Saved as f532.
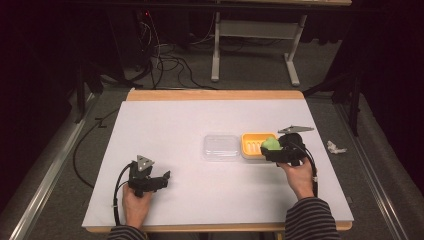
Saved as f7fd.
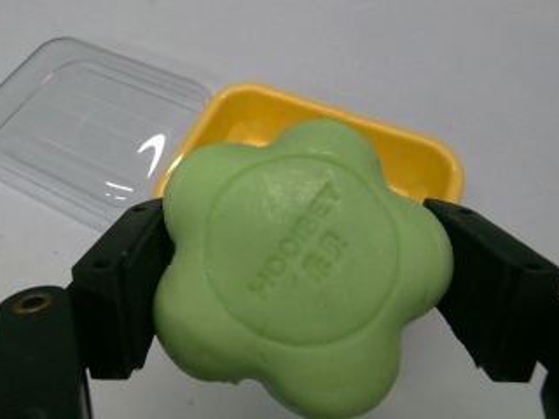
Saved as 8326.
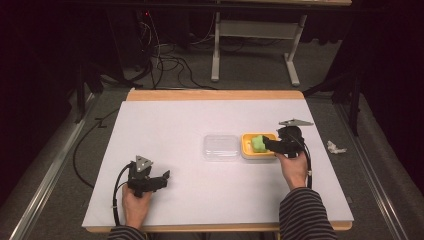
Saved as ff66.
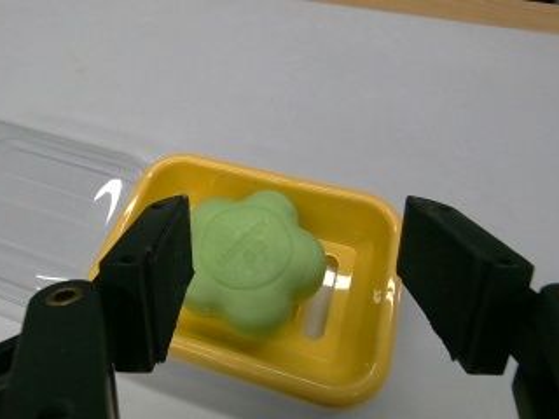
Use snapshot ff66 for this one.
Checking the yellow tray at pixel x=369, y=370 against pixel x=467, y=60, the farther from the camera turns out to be pixel x=467, y=60.
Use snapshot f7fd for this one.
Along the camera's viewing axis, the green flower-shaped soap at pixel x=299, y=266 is 2.7 inches out.
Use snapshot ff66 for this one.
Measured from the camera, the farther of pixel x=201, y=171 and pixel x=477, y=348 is pixel x=201, y=171.
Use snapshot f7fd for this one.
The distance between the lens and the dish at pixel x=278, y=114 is 8.0 inches.
